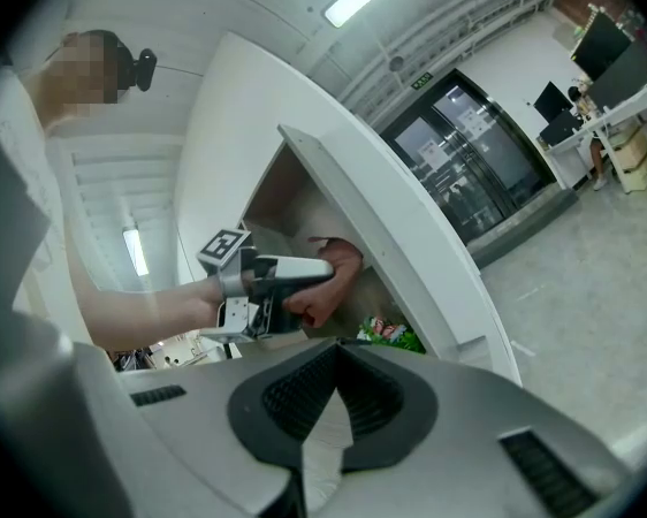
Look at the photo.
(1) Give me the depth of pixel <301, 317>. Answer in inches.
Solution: about 9in
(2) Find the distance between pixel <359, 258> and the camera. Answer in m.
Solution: about 0.26m
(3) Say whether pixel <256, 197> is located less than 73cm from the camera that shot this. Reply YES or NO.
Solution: YES
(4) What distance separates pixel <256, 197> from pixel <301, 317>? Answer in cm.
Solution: about 32cm
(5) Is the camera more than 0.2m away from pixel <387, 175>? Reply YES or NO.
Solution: YES
